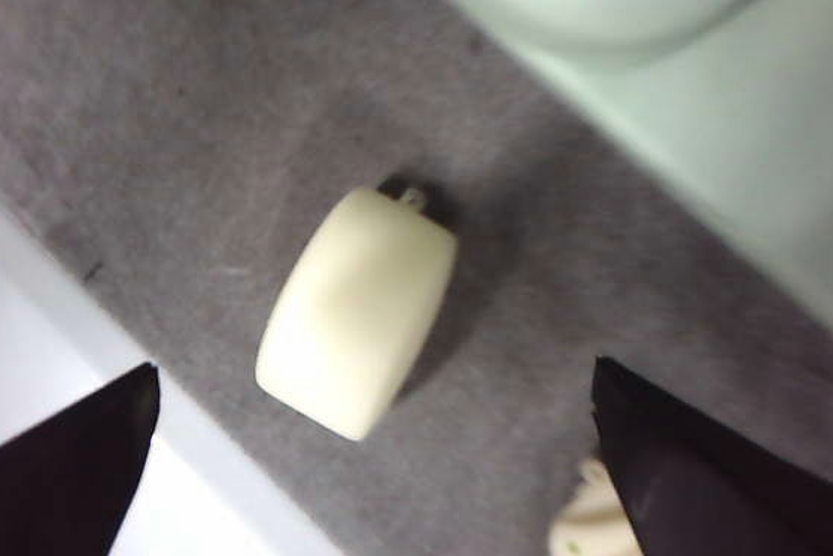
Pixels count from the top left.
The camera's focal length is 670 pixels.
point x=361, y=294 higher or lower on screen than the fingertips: higher
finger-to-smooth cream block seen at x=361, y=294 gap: 1.5 in
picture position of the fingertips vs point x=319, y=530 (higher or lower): higher
